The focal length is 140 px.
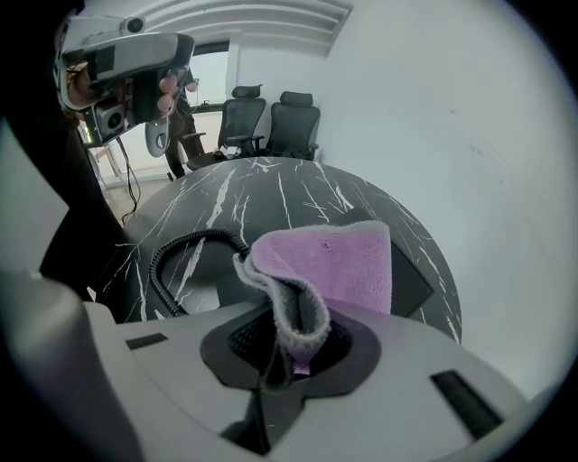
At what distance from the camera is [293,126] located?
1.218 metres

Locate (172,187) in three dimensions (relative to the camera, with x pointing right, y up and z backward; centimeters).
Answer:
(-32.6, 11.5, -28.9)

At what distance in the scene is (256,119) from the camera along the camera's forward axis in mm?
1040

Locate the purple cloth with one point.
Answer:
[334,263]

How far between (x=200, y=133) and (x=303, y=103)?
1.075 m

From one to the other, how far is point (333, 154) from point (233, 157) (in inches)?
35.44

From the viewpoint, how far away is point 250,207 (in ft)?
0.898

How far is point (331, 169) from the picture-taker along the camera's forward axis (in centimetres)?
50.1

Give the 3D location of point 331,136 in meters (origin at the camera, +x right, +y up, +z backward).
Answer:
(0.339, 0.804, -1.020)

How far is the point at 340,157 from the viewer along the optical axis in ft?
3.027

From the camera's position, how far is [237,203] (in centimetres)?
27.8

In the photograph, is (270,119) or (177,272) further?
(270,119)

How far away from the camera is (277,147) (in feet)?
4.331

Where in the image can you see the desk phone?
(424,283)

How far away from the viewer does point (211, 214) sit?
24.5 cm

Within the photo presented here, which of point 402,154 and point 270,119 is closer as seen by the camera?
point 402,154

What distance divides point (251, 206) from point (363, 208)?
11.03 inches

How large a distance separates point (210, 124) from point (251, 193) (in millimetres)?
1890
